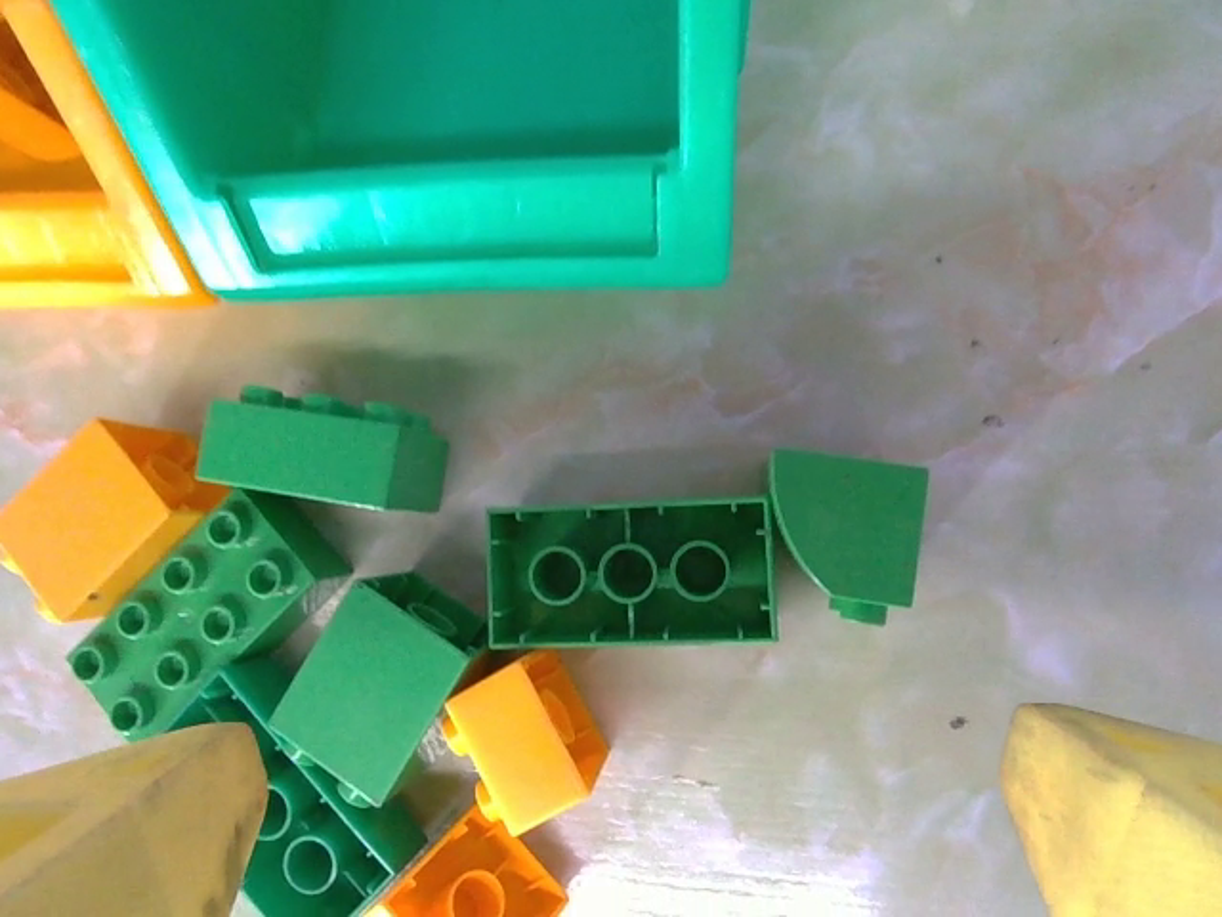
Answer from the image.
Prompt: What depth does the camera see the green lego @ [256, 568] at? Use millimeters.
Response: 177 millimeters.

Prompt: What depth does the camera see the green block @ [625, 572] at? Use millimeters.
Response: 170 millimeters.

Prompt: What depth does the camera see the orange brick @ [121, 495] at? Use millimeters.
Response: 173 millimeters.

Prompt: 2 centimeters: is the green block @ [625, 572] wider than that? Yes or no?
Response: Yes.

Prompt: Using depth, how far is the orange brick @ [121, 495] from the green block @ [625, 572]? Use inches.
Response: 4.7 inches.

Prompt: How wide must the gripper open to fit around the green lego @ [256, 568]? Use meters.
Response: 0.030 meters.

